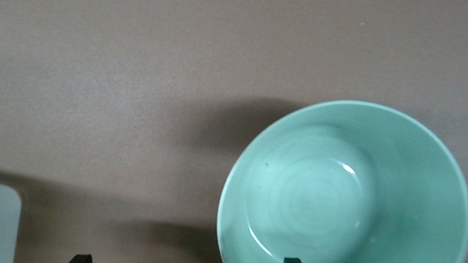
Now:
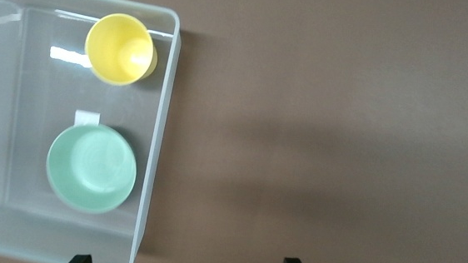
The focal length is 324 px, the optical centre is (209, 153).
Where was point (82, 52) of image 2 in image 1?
out of view
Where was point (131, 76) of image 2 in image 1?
out of view
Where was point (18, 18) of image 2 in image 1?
out of view
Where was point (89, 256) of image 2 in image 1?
on the gripper
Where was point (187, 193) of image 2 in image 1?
out of view
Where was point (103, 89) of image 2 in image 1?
out of view
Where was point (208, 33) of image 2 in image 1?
[80, 184]
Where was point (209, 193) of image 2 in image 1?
out of view
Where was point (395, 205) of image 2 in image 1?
out of view
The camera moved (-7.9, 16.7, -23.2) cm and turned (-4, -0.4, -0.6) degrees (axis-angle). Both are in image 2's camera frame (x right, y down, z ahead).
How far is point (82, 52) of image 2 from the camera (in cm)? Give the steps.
Match in image 1: out of view, so can't triangulate
Estimated depth ≈ 44.8 cm
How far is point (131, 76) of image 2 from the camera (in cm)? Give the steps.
Match in image 1: out of view, so can't triangulate
Estimated depth ≈ 44.5 cm
